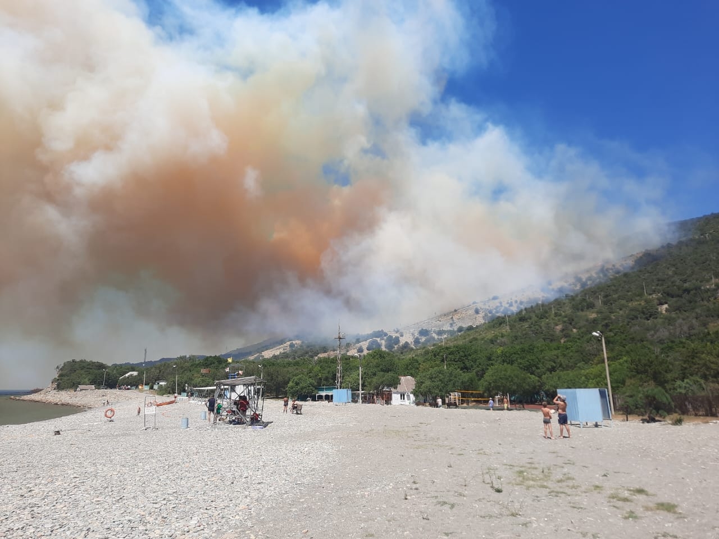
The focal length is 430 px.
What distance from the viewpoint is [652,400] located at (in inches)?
1293

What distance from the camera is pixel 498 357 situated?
79000 millimetres

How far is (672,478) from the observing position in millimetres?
12430

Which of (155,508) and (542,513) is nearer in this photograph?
(542,513)

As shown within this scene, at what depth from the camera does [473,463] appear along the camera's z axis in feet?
52.4

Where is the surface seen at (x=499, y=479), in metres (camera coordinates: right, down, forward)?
(4.30, 6.43, 13.17)

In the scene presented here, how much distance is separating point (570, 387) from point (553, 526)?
40.9 metres

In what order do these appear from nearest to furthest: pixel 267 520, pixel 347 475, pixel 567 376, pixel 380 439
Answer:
1. pixel 267 520
2. pixel 347 475
3. pixel 380 439
4. pixel 567 376

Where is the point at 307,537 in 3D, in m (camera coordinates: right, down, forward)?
(-1.07, 5.50, 8.82)

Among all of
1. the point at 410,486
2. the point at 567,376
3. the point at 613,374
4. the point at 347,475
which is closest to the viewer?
the point at 410,486

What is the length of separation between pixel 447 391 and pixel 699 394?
121ft

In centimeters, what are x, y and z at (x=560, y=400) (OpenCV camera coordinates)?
(1108, 718, 2364)

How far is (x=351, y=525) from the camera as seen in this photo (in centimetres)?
952

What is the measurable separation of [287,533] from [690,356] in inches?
1730

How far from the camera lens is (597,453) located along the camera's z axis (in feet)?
56.1

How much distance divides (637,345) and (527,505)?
58144 millimetres

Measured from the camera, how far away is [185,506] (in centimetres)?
1159

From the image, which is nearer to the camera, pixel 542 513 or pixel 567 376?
pixel 542 513

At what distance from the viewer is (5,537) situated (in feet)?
30.5

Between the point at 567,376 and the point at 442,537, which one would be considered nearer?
the point at 442,537

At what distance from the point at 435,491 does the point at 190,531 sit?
251 inches

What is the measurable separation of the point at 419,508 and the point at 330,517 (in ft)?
7.17

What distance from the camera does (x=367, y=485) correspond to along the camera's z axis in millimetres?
13156
